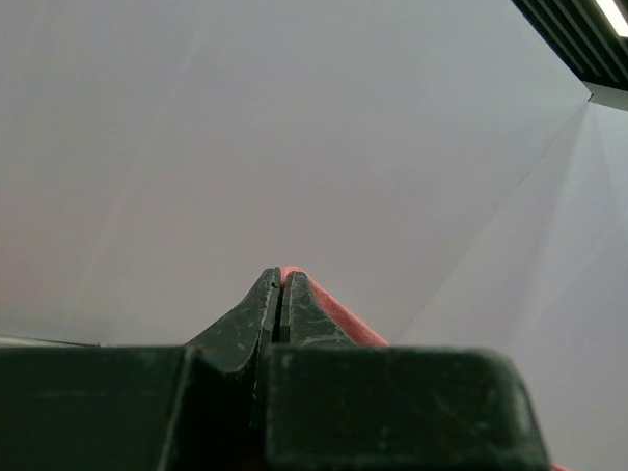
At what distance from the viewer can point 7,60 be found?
530 mm

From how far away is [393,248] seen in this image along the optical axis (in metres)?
0.982

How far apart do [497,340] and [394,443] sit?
1033mm

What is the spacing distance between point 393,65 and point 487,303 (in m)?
0.603

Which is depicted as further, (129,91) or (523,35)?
(523,35)

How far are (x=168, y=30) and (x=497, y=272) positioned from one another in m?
0.871

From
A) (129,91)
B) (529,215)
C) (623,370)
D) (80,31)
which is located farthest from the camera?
(529,215)

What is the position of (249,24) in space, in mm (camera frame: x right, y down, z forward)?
(-99, -326, 620)

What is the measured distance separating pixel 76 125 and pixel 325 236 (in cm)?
51.0

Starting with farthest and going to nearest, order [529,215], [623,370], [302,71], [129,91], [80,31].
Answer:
[529,215] > [623,370] > [302,71] > [129,91] > [80,31]

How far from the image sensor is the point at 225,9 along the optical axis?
23.55 inches

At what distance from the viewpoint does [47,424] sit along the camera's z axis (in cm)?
3.0

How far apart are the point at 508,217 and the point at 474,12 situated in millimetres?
493

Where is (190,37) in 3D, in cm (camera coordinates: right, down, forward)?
(-18.5, -29.7, 60.0)

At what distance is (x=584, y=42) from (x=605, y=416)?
4.120 m

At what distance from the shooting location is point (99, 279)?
751 millimetres

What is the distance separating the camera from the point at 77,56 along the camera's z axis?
0.558m

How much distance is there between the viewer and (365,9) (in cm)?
67.2

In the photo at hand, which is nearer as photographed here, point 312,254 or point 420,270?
point 312,254

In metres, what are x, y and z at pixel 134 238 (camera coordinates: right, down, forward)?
(-0.329, 0.005, 0.734)

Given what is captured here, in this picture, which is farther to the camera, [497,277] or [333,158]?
[497,277]

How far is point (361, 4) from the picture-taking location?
2.184 ft

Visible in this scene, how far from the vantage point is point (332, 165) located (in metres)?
0.804
